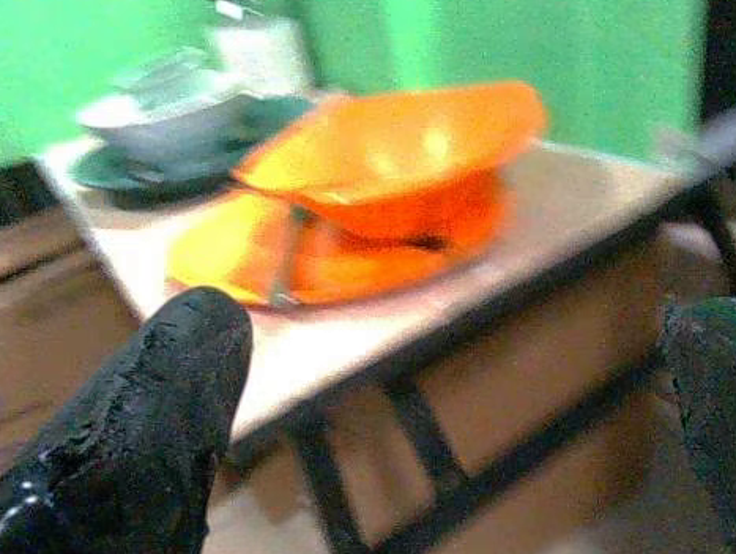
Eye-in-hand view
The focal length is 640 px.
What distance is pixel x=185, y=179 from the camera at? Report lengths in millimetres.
roughly 531 mm
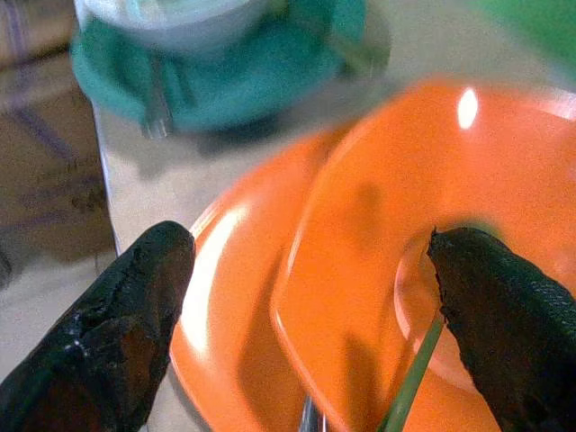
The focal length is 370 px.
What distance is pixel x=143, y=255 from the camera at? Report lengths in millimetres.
roughly 79 mm
